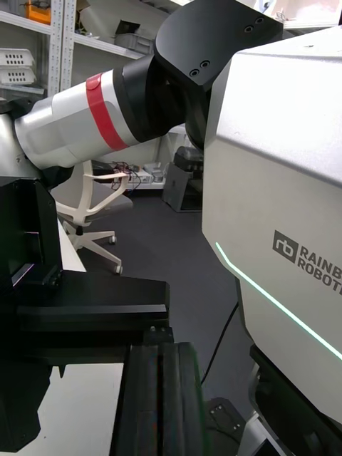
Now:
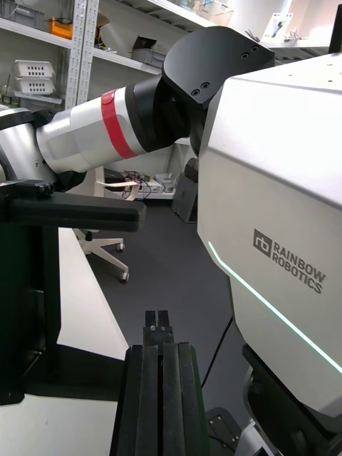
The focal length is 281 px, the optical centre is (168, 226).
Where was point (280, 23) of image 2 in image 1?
[266, 4]
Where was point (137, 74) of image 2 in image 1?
[122, 60]
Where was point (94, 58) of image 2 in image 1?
[75, 44]
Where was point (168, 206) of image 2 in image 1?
[159, 196]
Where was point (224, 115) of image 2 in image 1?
[234, 97]
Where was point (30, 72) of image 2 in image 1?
[8, 60]
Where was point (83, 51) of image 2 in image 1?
[64, 37]
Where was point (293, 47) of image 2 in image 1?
hidden
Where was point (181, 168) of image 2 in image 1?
[170, 157]
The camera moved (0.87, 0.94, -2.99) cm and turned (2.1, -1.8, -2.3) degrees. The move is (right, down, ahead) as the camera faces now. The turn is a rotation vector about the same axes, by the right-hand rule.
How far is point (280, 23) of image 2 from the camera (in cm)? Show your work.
Match in image 1: (266, 4)
Lens distortion: too large to triangulate
Depth ≈ 267.8 cm
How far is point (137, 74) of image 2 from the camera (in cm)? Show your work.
Match in image 1: (122, 60)
Lens distortion: small
With the camera's turn undone = (122, 60) rotated by (-2.1, 1.8, 2.3) degrees = (138, 73)
Parallax in x = 138 - 137 = 1 px, too small to triangulate
Depth ≈ 278.4 cm
